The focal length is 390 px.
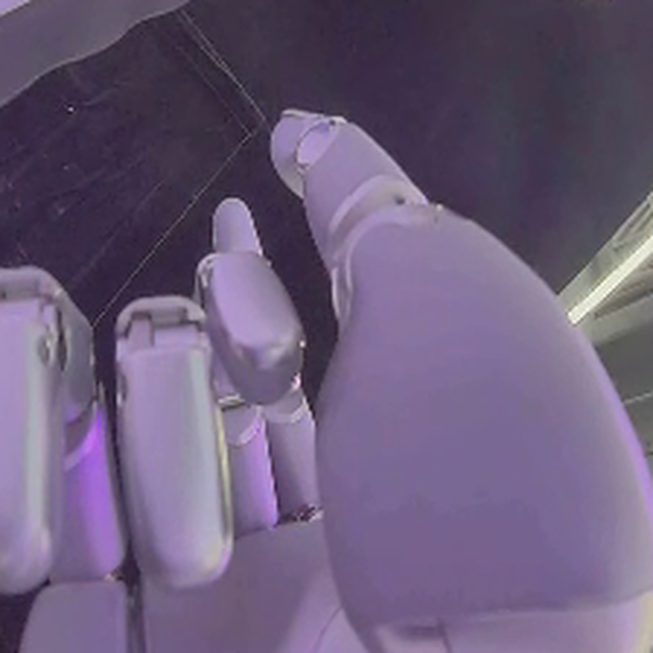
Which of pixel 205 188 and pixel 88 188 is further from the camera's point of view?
pixel 205 188

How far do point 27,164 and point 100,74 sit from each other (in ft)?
0.67

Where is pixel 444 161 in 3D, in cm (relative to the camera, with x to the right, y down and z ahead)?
(31.9, -35.5, 99.3)

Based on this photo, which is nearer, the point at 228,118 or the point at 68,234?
the point at 68,234

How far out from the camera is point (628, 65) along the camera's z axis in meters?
0.83

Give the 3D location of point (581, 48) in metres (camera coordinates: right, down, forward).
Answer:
(0.695, -0.598, 0.819)

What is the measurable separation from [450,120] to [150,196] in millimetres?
751

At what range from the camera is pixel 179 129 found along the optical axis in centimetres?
79.0

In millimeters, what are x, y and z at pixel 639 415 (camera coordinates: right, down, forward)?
(2268, 570, 2297)

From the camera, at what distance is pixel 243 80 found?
34.40 inches

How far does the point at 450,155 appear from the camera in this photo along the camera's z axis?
0.98m

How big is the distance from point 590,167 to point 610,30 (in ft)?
1.11

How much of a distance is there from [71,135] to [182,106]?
25.1cm

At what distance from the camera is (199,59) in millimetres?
793

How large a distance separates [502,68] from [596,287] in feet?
5.84

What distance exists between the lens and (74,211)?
2.202ft

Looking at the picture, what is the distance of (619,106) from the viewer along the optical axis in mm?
893

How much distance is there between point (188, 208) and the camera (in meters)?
0.82

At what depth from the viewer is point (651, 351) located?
7.433 feet

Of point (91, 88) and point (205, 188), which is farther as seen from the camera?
point (205, 188)

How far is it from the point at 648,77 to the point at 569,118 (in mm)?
318
